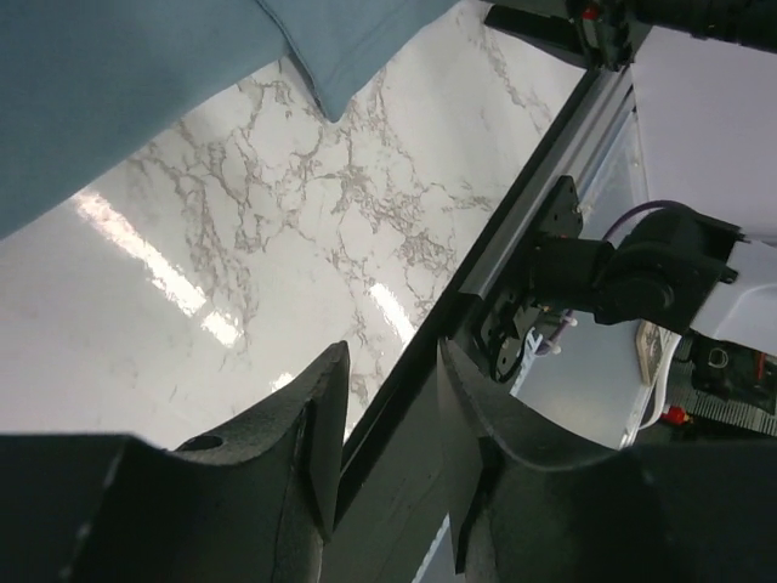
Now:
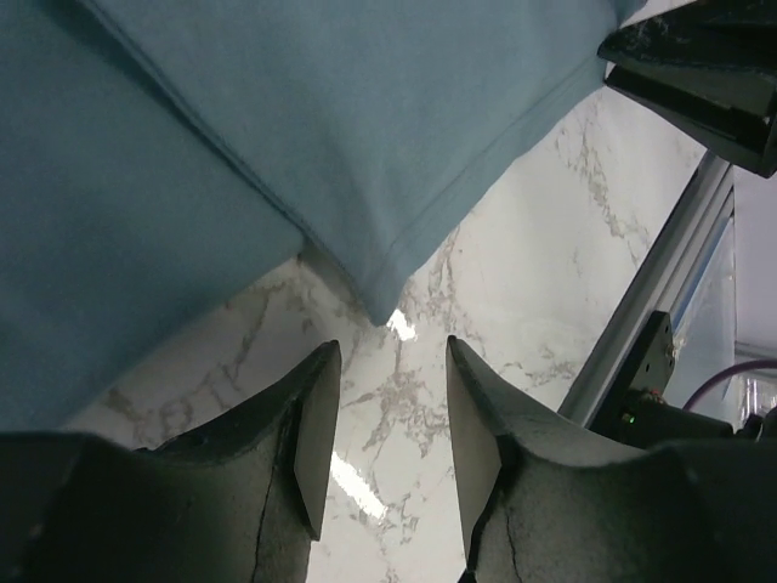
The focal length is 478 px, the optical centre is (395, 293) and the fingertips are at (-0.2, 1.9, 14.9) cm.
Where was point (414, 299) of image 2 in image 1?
[358, 115]
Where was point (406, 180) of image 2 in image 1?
[341, 14]
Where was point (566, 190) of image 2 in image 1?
[469, 58]
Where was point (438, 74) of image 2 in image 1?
out of view
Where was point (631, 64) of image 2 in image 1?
out of view
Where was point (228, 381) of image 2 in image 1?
[244, 138]
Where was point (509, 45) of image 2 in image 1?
out of view
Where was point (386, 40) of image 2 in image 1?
out of view
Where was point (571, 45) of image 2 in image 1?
out of view
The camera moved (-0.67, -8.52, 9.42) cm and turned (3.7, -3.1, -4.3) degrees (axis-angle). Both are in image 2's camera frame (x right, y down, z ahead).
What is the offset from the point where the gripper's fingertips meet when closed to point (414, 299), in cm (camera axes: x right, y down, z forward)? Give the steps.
In image 1: (358, 115)
Lens distortion: small
Without the rotation = (358, 115) rotated by (-3.7, 3.1, 4.3) degrees = (396, 148)
Shift in y = 148 − 299 = -151 px
Pixels from centre = 148 − 293 = -145 px
Depth = (focal length × move down − pixels from centre × move ahead) / shift = (478 × (-8.52) − (-145) × 9.42) / (-151) = (-4072.56 − (-1365.9)) / (-151) = -2706.66 / (-151) = 17.9 cm
Right of the camera = (x − centre x) × depth / focal length = (414 − 395) × 17.9 / 478 = 0.7 cm
Down from the camera = (y − centre y) × depth / focal length = (299 − 293) × 17.9 / 478 = 0.2 cm
Offset = (right, down, depth) − fingertips = (0.7, 0.2, 17.9) − (-0.2, 1.9, 14.9) = (0.9, -1.7, 3.0) cm
Between the fingers? no
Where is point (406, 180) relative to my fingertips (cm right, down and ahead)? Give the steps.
In image 1: (341, 14)
Lens distortion: small
Without the rotation = (341, 14) rotated by (-3.7, 3.1, 4.3) degrees = (388, 53)
Shift in y = 53 − 180 = -127 px
Pixels from centre = 53 − 293 = -240 px
Depth = (focal length × move down − pixels from centre × move ahead) / shift = (478 × (-8.52) − (-240) × 9.42) / (-127) = (-4072.56 − (-2260.8)) / (-127) = -1811.76 / (-127) = 14.3 cm
Right of the camera = (x − centre x) × depth / focal length = (406 − 395) × 14.3 / 478 = 0.3 cm
Down from the camera = (y − centre y) × depth / focal length = (180 − 293) × 14.3 / 478 = -3.4 cm
Offset = (right, down, depth) − fingertips = (0.3, -3.4, 14.3) − (-0.2, 1.9, 14.9) = (0.5, -5.3, -0.6) cm
Between the fingers? no
